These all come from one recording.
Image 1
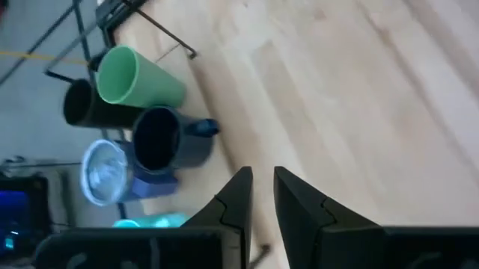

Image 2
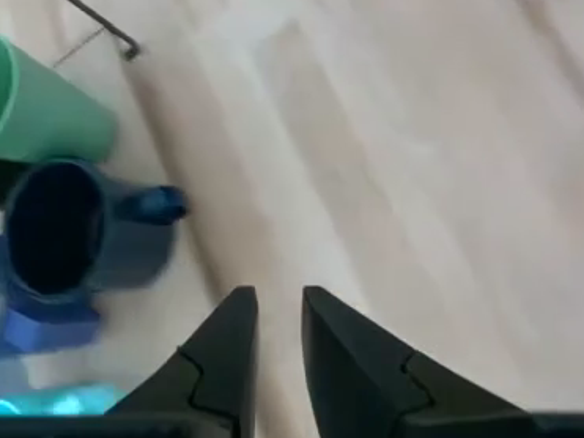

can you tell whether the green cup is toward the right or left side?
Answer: Left.
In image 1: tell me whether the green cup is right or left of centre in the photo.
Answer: Left.
